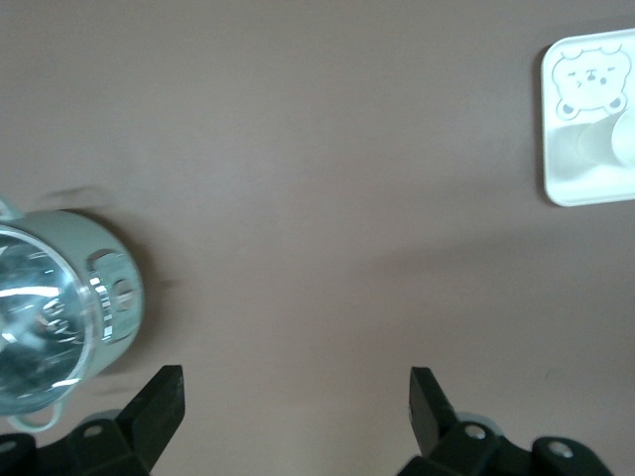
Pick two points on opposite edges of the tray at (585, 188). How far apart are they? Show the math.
True size ≈ 22.3 cm
Edges: (587, 35), (587, 204)
Size in the image = 204 − 35 = 169 px
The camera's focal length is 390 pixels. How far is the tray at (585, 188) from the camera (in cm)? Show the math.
Distance from the camera = focal length × true size / size in the image = 390 × 22.3 / 169 = 51.5 cm
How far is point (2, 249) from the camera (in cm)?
50.0
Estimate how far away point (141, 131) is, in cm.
54.9
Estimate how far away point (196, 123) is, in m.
0.544
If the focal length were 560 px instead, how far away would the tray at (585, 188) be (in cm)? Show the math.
Distance from the camera = focal length × true size / size in the image = 560 × 22.3 / 169 = 73.9 cm
